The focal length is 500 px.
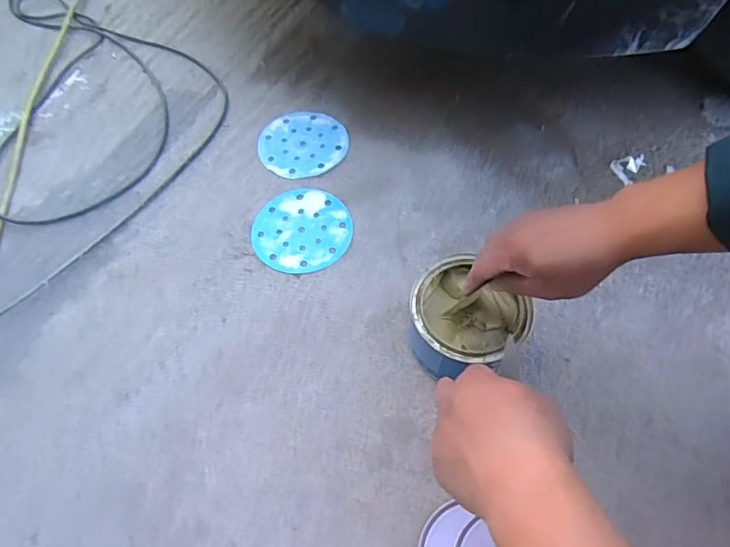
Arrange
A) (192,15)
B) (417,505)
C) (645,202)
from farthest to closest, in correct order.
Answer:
1. (192,15)
2. (417,505)
3. (645,202)

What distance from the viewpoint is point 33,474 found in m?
0.568

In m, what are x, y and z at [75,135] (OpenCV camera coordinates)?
(-0.500, -0.238, 0.856)

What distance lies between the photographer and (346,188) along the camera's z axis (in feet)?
2.514

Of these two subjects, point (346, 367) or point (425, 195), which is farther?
point (425, 195)

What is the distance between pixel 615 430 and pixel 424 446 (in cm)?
21.6

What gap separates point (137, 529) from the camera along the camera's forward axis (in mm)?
530

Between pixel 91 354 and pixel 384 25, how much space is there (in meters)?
0.597

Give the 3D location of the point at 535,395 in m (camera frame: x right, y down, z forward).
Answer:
(0.112, 0.080, 0.328)

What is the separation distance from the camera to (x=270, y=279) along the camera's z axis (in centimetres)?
69.0

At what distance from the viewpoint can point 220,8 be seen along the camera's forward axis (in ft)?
3.389

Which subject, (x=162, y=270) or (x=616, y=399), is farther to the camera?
(x=162, y=270)

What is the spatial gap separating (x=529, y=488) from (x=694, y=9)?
0.714 meters

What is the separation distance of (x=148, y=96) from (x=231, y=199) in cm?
30.0

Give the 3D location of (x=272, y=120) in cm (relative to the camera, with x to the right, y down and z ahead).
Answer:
(-15.7, -25.9, 84.2)

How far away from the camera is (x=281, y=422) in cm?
58.4

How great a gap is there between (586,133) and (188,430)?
72.7 centimetres

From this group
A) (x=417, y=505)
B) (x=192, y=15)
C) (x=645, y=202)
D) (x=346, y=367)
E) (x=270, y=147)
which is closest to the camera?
(x=645, y=202)

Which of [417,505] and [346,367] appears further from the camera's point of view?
[346,367]

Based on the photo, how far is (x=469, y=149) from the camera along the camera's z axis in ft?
2.640

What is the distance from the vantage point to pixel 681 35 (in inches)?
23.47

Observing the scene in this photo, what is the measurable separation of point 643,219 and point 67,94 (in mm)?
964

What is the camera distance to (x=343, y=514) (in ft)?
1.761
